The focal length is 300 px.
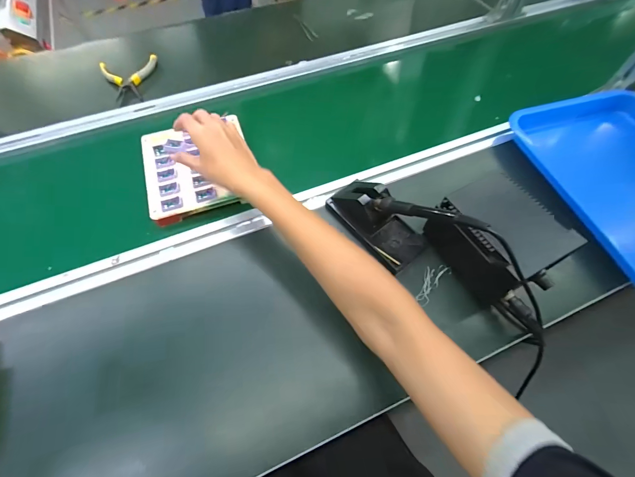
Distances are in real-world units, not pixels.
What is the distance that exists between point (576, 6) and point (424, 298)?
3.360 feet

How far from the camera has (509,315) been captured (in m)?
0.40

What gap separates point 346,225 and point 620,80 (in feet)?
2.14

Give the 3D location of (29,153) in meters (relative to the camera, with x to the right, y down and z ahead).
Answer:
(-0.568, -0.167, 0.594)

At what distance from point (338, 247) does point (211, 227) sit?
0.851 feet

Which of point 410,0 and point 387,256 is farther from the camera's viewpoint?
point 410,0

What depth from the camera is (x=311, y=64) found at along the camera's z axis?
0.69 m

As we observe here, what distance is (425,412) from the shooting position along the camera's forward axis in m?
0.24

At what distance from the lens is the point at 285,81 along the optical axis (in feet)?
2.23

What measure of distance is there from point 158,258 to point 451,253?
1.421 ft

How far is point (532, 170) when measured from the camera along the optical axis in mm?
548

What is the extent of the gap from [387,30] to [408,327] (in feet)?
3.40

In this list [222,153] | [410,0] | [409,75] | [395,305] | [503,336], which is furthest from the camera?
[409,75]

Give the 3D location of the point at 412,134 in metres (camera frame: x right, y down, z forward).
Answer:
(0.446, -0.492, 1.422)

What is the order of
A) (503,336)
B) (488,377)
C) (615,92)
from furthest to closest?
1. (615,92)
2. (503,336)
3. (488,377)

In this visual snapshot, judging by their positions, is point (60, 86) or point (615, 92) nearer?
point (615, 92)

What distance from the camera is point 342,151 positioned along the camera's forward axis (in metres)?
1.80

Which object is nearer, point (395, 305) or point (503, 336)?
point (395, 305)

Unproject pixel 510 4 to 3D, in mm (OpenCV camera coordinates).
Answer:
(482, -584, 753)

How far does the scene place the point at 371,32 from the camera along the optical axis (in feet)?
3.25

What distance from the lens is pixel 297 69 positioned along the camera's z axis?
2.224ft

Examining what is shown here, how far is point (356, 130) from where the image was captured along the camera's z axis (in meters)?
1.67

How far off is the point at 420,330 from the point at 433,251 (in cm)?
20.9
